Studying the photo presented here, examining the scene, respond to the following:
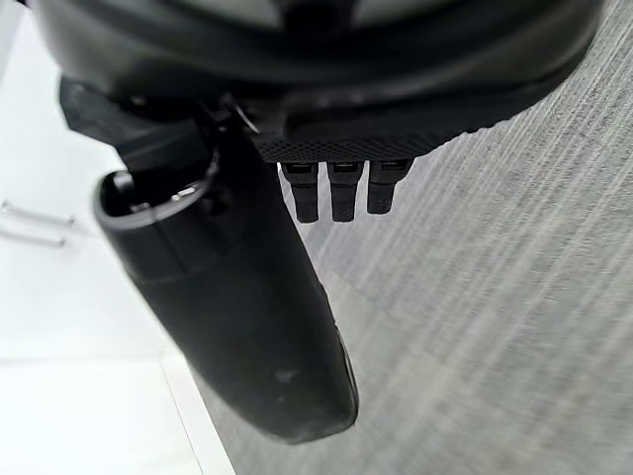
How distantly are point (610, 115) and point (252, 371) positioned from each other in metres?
0.723

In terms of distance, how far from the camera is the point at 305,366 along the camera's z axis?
0.066 m

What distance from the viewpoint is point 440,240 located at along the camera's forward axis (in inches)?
25.54

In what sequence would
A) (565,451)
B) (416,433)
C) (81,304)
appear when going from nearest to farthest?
1. (565,451)
2. (416,433)
3. (81,304)

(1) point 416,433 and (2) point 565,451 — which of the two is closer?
(2) point 565,451

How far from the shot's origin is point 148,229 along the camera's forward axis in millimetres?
46

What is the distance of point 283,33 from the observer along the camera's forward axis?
0.040 meters

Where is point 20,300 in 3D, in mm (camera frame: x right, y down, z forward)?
(-715, 140, 707)

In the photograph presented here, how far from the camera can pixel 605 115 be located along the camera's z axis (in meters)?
0.515

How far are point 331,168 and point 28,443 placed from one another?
1.043 m

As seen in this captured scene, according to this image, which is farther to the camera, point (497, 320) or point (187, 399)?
point (187, 399)

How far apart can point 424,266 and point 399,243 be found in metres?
0.083

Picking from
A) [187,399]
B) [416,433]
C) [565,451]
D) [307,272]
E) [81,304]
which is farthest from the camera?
[187,399]

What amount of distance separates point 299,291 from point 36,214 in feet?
2.887

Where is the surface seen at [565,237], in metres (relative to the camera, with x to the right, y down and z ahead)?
(0.418, -0.005, 0.515)

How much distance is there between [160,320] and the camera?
0.191ft

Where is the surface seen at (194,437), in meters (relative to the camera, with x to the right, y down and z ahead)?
(-0.392, 0.606, 0.929)

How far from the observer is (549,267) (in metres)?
0.520

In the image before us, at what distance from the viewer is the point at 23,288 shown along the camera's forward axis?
2.307 feet

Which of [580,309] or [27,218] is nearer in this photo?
[580,309]

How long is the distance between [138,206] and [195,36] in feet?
0.094

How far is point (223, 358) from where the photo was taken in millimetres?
61

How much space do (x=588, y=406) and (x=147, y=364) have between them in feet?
3.690
